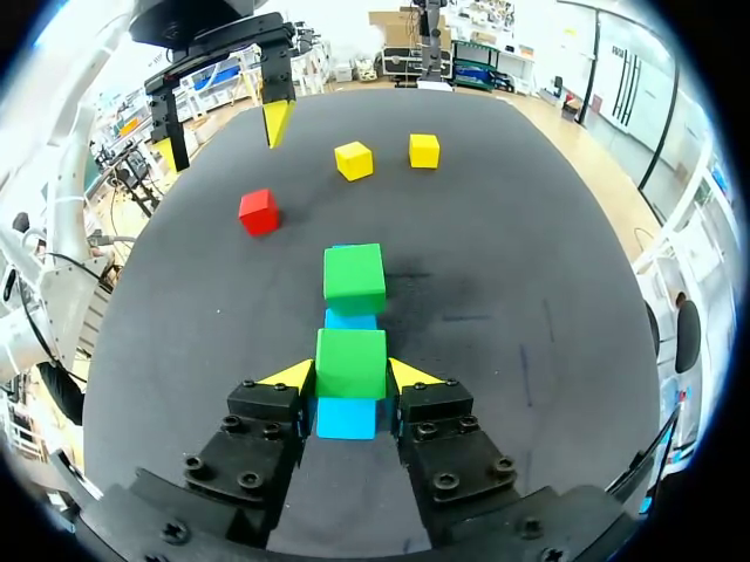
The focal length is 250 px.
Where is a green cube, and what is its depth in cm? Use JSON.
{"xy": [349, 360], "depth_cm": 9.8}
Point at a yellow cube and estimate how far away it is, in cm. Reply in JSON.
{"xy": [353, 157], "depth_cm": 23.5}
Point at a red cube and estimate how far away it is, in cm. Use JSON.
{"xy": [259, 211], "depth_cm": 20.7}
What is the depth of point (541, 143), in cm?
29.5
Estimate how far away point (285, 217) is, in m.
0.24
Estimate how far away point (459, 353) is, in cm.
15.1
